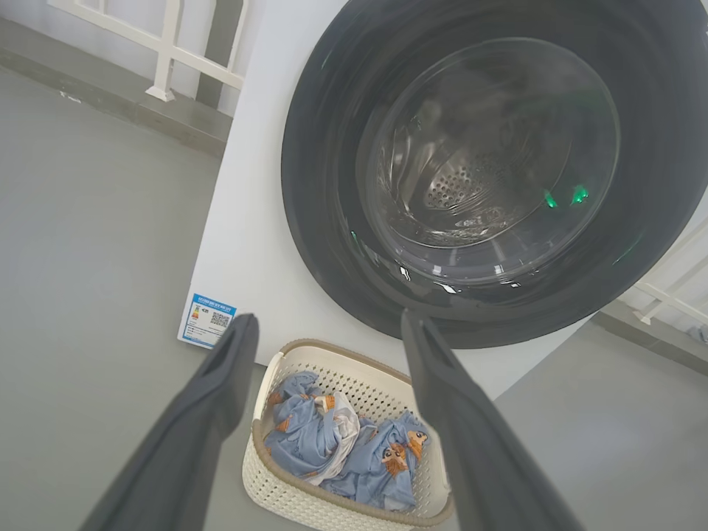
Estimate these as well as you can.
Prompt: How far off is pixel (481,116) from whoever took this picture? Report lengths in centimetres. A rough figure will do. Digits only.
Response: 42

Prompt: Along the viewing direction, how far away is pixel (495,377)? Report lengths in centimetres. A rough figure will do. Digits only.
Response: 64

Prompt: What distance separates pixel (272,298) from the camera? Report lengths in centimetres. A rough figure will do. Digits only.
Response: 51

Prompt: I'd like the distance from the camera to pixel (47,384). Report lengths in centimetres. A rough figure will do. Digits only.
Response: 45

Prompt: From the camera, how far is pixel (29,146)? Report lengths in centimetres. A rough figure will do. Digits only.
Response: 78

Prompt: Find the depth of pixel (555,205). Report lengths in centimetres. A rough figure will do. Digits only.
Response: 47

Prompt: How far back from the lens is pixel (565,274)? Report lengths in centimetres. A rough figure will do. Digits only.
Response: 48

